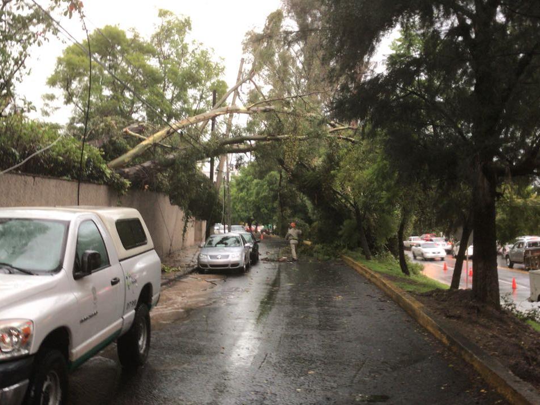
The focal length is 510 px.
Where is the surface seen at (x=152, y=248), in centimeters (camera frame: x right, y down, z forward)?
(-165, 64, 713)

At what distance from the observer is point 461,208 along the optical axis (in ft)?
39.3

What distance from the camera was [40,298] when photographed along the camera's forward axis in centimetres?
385

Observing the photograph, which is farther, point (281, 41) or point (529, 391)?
point (281, 41)

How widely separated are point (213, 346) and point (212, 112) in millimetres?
13566

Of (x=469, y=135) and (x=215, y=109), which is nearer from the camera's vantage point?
(x=469, y=135)

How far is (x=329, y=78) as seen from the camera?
955 centimetres

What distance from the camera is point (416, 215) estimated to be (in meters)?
16.6

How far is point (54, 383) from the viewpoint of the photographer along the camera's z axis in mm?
3934

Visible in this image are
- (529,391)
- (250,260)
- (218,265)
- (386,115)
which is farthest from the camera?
(250,260)

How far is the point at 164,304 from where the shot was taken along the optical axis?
1132 centimetres

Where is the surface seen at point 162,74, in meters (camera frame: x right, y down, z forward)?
(-6.38, -7.54, 30.13)

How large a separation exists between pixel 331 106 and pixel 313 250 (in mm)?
18127

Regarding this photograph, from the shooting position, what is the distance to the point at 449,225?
519 inches

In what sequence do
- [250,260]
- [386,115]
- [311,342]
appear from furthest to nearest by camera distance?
[250,260], [386,115], [311,342]

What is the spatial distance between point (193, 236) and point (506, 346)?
29627 millimetres

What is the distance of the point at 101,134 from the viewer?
17.9 meters

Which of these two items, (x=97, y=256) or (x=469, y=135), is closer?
(x=97, y=256)

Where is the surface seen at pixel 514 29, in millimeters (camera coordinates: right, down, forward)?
(3616, -2559, 7531)

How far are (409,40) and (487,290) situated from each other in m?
4.77

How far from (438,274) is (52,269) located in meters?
27.2

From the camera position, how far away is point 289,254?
28187 millimetres

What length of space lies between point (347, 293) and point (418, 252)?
28693 millimetres
